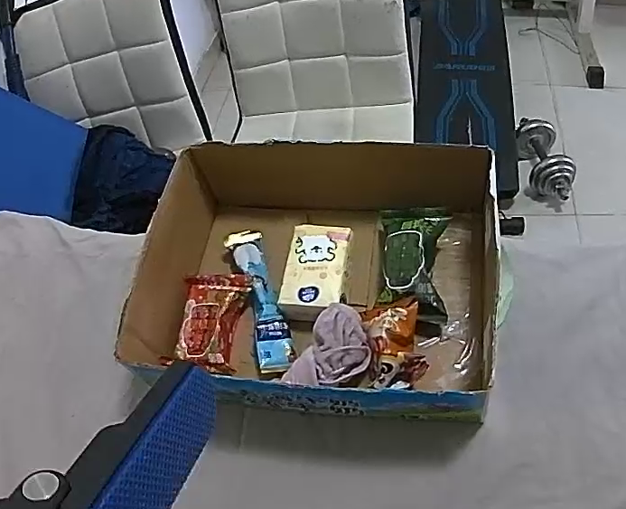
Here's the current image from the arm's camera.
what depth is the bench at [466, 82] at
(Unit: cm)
The depth of the bench at [466, 82] is 155.9 cm.

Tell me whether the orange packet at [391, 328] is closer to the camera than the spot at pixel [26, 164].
yep

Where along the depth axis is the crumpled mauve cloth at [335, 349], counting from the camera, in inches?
Seen from the camera, the crumpled mauve cloth at [335, 349] lies at a depth of 19.8 in.

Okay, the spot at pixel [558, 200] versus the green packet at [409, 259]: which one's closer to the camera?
Between the spot at pixel [558, 200] and the green packet at [409, 259], the one that comes first in depth is the green packet at [409, 259].

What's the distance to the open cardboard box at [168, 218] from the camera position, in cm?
The open cardboard box at [168, 218] has a depth from the camera of 58.0 cm.

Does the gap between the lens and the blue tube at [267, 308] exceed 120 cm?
nope

